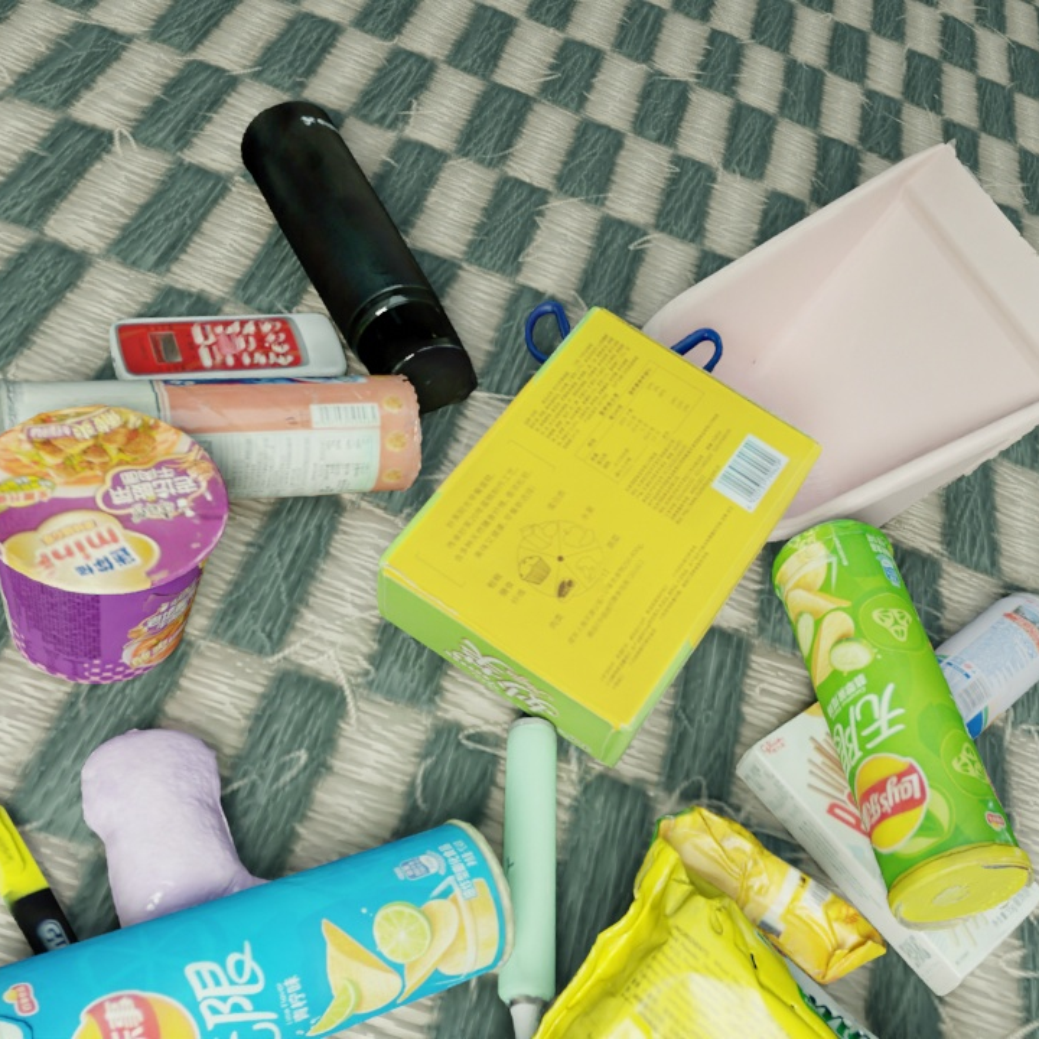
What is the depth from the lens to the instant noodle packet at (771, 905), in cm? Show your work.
Edges: (677, 814), (861, 965)
Real size across the view ≈ 11.0 cm
Size in the image = √((861 − 677)² + (965 − 814)²) = 238 px
Focal length ≈ 1320 px
Distance from the camera = focal length × real size / size in the image = 1320 × 11.0 / 238 = 61.0 cm
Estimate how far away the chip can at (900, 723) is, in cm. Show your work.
Edges: (804, 533), (973, 916)
Real size across the view ≈ 22.2 cm
Size in the image = √((973 − 804)² + (916 − 533)²) = 419 px
Distance from the camera = focal length × real size / size in the image = 1320 × 22.2 / 419 = 69.9 cm
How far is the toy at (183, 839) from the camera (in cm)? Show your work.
Edges: (133, 729), (192, 906)
Real size across the view ≈ 8.3 cm
Size in the image = √((192 − 133)² + (906 − 729)²) = 187 px
Distance from the camera = focal length × real size / size in the image = 1320 × 8.3 / 187 = 58.6 cm
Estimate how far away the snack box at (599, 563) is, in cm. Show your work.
Edges: (698, 363), (483, 686)
Real size across the view ≈ 21.2 cm
Size in the image = √((698 − 483)² + (686 − 363)²) = 388 px
Distance from the camera = focal length × real size / size in the image = 1320 × 21.2 / 388 = 72.1 cm
